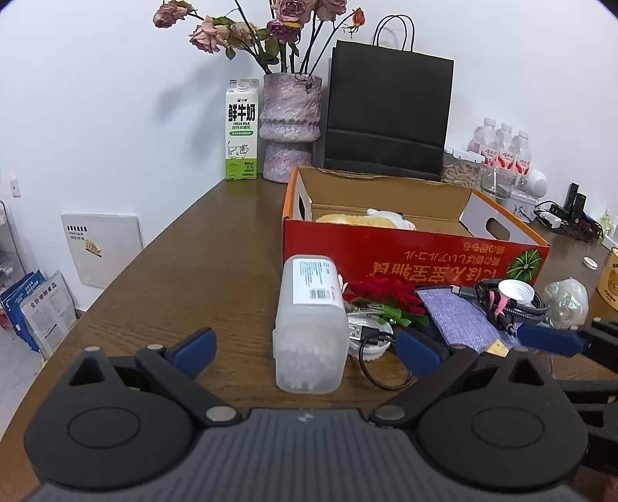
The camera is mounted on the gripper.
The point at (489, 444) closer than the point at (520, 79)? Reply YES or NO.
YES

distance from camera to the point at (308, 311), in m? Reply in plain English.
Close to 0.163 m.

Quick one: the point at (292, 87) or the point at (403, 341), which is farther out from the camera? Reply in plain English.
The farther one is the point at (292, 87).

